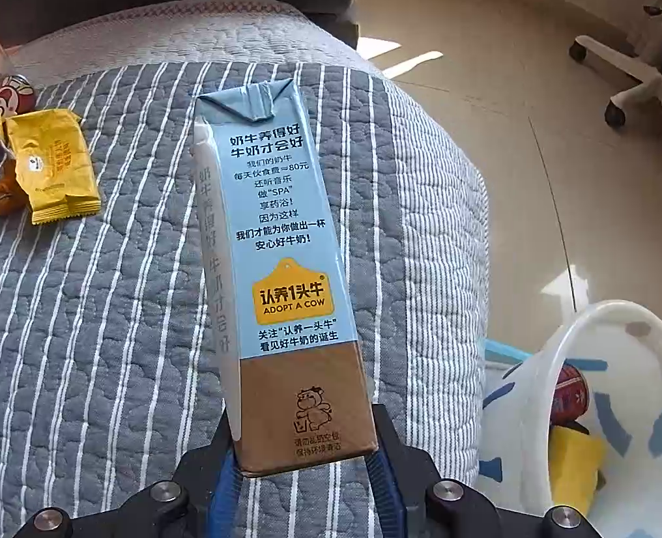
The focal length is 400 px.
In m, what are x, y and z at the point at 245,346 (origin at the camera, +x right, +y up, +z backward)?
(-0.020, -0.018, -0.093)

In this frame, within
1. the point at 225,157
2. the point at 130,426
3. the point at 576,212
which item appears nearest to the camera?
the point at 225,157

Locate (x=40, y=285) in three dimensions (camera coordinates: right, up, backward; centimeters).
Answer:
(-20.5, -0.6, -23.1)

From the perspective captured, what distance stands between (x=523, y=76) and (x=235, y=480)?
1.090 meters

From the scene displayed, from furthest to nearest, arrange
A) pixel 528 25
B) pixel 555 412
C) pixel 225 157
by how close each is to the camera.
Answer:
pixel 528 25
pixel 555 412
pixel 225 157

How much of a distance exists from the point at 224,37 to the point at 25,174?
0.237 metres

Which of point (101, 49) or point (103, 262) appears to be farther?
point (101, 49)

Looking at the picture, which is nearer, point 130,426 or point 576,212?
point 130,426

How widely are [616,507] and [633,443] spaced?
57mm

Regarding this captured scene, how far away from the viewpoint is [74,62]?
338mm

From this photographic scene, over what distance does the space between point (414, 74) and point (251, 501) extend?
858mm

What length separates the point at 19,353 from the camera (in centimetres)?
20.7

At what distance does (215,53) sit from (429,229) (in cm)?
26.4

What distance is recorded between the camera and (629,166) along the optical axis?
0.771m

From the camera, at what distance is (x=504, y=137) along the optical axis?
73.6 cm

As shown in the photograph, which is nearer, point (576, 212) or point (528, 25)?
point (576, 212)

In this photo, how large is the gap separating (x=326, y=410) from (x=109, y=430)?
0.173m

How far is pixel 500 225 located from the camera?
629 mm

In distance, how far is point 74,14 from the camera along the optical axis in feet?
1.250

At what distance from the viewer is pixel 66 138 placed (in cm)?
26.9

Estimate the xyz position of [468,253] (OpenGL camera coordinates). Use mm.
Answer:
(97, 12, -273)

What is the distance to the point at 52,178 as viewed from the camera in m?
0.251

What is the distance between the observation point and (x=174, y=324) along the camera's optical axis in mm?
228
